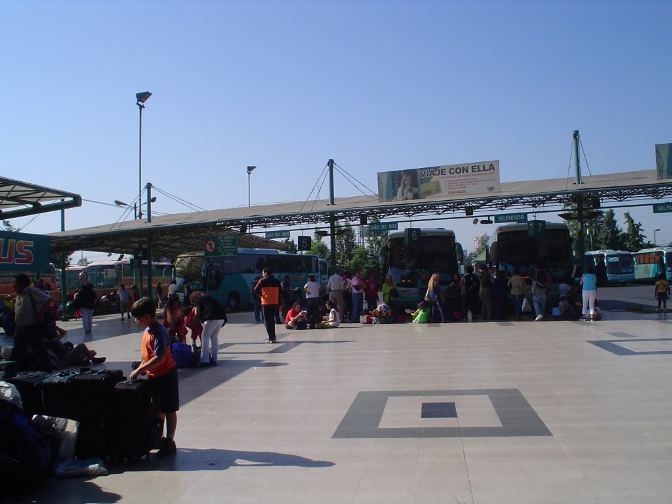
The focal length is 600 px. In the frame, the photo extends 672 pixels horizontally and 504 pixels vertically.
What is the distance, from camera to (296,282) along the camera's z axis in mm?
38812

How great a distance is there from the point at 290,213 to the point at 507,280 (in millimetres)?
9178

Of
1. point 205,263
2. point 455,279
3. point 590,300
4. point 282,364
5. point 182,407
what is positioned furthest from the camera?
point 205,263

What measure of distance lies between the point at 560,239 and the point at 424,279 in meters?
5.45

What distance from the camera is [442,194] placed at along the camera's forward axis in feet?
90.1

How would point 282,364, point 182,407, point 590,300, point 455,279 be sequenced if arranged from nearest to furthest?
point 182,407 < point 282,364 < point 590,300 < point 455,279

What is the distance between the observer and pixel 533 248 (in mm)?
22109

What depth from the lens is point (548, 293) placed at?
20016mm

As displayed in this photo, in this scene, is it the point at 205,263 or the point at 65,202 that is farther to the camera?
the point at 205,263

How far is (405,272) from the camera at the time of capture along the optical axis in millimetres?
22984

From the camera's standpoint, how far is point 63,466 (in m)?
5.60

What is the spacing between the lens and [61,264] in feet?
94.9

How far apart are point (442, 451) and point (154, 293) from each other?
3408 cm

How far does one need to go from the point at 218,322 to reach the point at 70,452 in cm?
564

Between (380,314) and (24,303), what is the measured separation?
12043 mm

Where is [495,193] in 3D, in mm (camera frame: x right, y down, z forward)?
(7022, -2592, 26484)

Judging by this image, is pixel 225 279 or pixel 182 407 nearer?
pixel 182 407

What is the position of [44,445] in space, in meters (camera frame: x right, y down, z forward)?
(-2.56, 1.70, 5.28)

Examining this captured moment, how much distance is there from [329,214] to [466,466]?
19979mm

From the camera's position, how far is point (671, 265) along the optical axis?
157 ft

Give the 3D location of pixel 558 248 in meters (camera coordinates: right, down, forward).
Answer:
(8.10, -0.13, 21.89)

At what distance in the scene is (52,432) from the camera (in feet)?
18.8

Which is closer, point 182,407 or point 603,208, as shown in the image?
point 182,407
